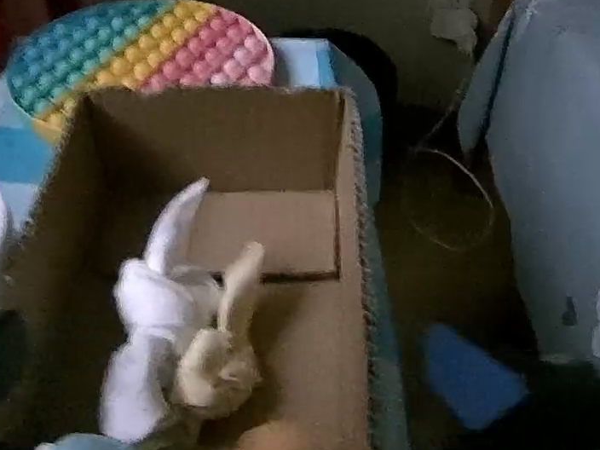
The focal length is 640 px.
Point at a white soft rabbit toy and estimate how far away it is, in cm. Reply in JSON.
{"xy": [159, 377], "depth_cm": 22.0}
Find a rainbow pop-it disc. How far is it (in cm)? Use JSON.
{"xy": [135, 43], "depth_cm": 46.5}
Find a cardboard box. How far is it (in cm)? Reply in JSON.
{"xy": [278, 158], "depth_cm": 32.5}
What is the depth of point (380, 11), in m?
1.15
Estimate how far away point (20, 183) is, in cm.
35.8
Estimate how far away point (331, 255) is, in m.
0.30
